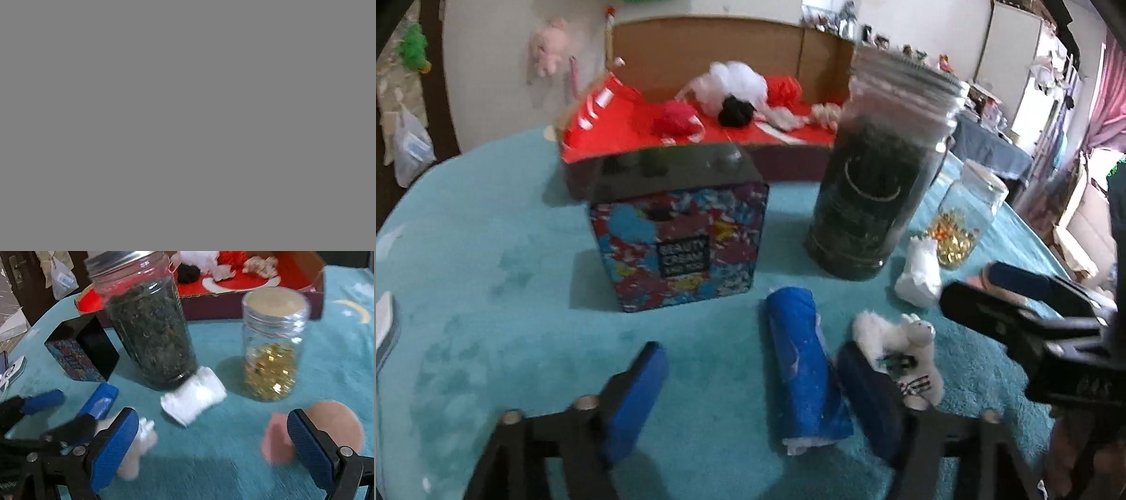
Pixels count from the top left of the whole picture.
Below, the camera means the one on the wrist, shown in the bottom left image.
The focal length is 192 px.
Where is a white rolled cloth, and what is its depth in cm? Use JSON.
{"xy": [195, 399], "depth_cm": 13.8}
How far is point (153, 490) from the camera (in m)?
0.10
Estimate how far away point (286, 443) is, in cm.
11.7
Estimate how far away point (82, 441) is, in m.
0.11
